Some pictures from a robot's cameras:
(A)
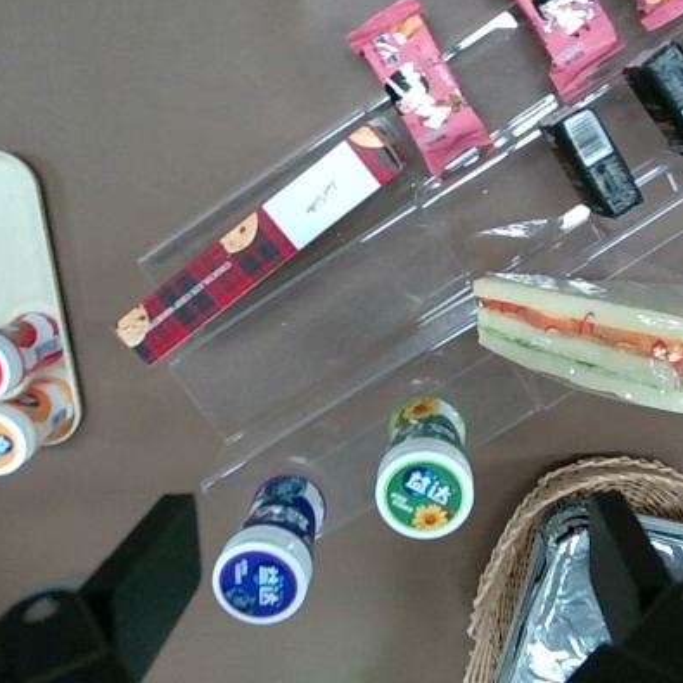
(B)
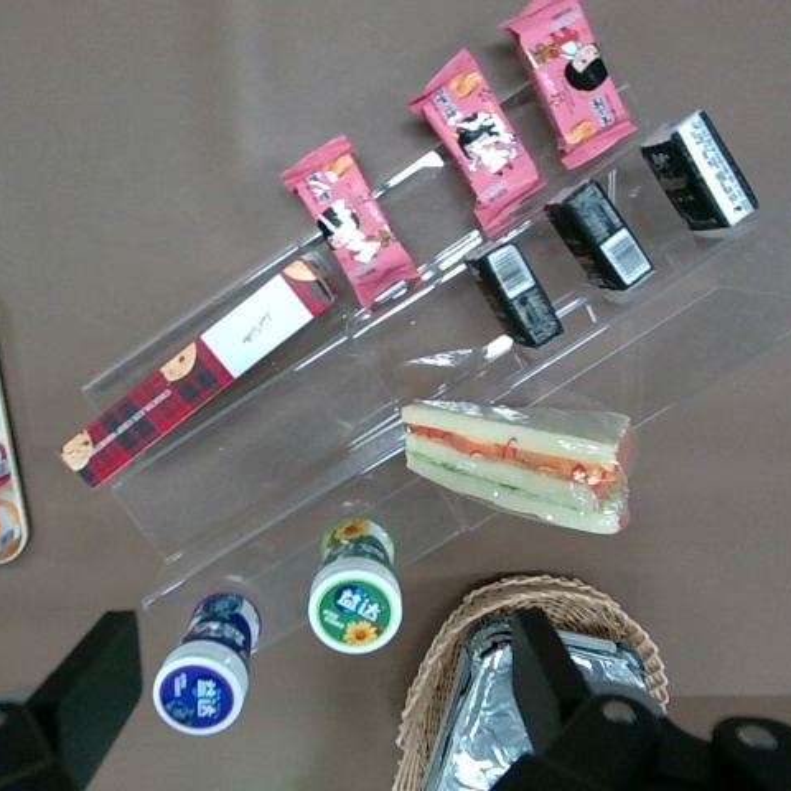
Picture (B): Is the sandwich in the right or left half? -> right
